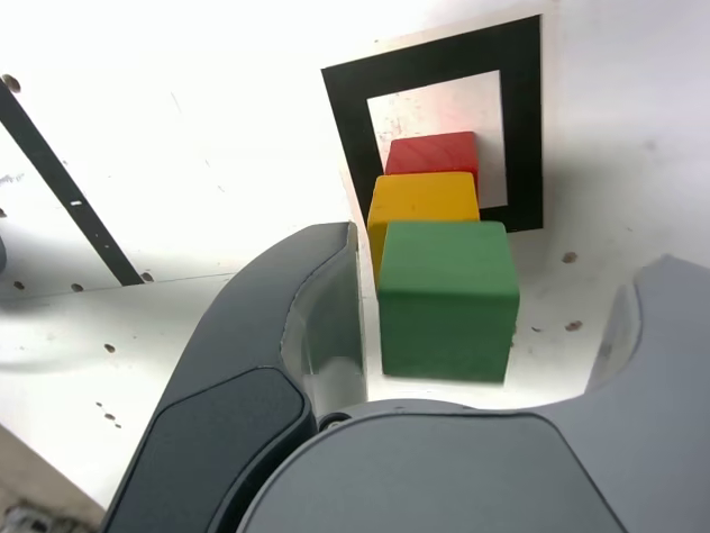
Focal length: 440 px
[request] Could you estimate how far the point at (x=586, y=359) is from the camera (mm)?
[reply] The point at (x=586, y=359) sits about 297 millimetres away.
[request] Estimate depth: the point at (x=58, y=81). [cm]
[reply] Approximately 22.8 centimetres.
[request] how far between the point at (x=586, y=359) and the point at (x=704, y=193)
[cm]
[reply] Roughly 12.8 centimetres.
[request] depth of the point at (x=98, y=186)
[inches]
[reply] Its depth is about 10.4 inches.
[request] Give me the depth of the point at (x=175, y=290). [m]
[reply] I'd estimate 0.312 metres.
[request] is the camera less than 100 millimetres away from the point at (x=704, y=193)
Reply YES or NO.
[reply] NO.
